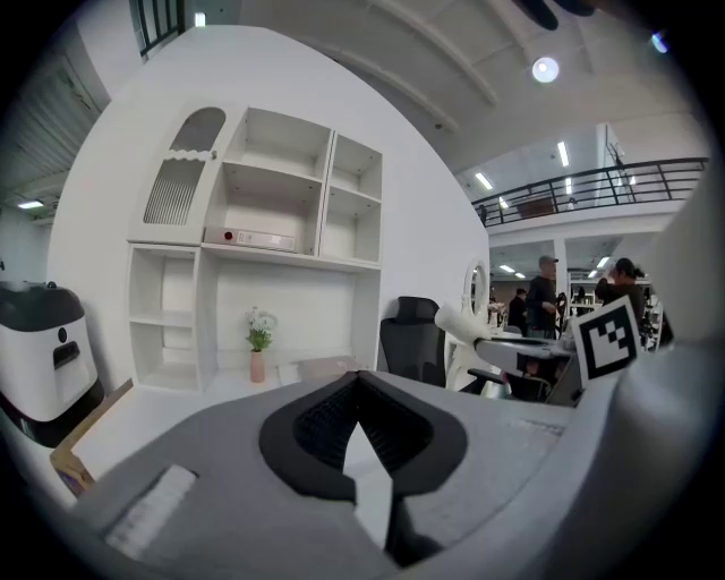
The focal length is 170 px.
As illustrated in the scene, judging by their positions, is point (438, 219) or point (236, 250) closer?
point (236, 250)

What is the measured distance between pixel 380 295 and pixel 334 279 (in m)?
0.29

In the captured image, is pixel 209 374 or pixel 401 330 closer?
pixel 209 374

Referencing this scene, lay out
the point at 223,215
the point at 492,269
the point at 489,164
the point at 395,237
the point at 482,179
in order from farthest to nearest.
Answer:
1. the point at 492,269
2. the point at 482,179
3. the point at 489,164
4. the point at 395,237
5. the point at 223,215

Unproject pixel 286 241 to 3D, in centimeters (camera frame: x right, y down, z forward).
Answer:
(-26.3, -16.2, 57.6)

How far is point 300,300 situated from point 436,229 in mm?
1257

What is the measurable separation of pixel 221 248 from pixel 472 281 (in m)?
2.28

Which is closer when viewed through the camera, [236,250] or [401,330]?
[236,250]

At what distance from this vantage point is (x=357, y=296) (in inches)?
37.19

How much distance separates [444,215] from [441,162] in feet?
2.27

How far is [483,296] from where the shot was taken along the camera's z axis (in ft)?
6.21

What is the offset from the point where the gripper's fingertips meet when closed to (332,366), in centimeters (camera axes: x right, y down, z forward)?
(-13.5, 32.4, 65.2)

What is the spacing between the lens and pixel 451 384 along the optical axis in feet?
4.68

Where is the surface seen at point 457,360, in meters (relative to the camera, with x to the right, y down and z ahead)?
(0.955, 0.722, 1.464)

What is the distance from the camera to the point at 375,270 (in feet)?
2.65

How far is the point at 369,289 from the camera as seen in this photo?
84.9cm

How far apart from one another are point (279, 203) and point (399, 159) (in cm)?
104.3

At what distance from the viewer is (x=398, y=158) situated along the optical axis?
1.18 metres

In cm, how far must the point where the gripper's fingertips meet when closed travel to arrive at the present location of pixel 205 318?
72.3

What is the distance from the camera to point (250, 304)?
73.5cm

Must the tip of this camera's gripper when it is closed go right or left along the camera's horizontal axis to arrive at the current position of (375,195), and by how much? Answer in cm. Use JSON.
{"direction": "right", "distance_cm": 7.7}

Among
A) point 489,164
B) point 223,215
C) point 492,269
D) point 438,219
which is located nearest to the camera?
point 223,215

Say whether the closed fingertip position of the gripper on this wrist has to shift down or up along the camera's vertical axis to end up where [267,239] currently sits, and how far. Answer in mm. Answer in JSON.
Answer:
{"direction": "up", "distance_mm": 219}

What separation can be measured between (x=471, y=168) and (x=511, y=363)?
20.457ft

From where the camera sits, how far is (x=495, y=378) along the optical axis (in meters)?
0.77

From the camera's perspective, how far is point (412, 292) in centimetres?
122.4

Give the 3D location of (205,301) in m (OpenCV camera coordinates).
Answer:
(-0.578, 0.056, 0.516)
